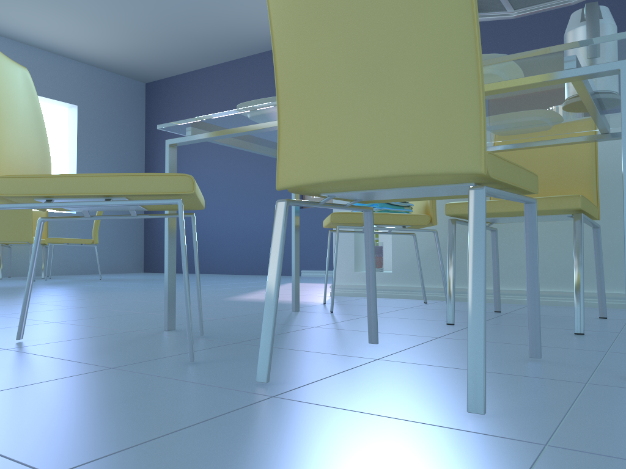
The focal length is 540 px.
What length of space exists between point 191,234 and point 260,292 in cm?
367

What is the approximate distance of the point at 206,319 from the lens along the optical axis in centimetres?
183

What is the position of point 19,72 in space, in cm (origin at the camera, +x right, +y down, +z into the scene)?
(-71, -39, 132)

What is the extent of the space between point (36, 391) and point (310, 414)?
0.45 metres

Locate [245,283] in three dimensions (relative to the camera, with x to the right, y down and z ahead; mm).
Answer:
(-524, 382, 4204)

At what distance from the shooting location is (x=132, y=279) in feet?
16.5

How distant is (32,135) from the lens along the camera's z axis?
51.1 inches

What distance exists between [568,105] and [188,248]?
5750 mm

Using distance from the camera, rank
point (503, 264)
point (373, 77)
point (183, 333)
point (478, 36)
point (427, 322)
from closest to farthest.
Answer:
point (478, 36)
point (373, 77)
point (183, 333)
point (427, 322)
point (503, 264)

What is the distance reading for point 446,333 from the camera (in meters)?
1.50

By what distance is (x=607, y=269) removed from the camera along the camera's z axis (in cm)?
220

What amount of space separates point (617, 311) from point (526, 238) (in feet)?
4.03

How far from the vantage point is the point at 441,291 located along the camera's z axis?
2564 mm

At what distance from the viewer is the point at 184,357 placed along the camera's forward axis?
115 cm

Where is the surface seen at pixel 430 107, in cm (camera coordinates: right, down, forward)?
(17, -19, 80)

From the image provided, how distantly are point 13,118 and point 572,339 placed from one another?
144 cm

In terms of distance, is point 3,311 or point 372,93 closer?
point 372,93

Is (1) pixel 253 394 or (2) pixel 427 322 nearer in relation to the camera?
(1) pixel 253 394

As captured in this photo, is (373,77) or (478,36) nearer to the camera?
(478,36)

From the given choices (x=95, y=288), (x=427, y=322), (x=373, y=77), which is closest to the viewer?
(x=373, y=77)

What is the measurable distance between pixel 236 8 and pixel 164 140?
2.43 m

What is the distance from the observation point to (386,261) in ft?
10.3

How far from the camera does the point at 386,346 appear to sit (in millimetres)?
1277
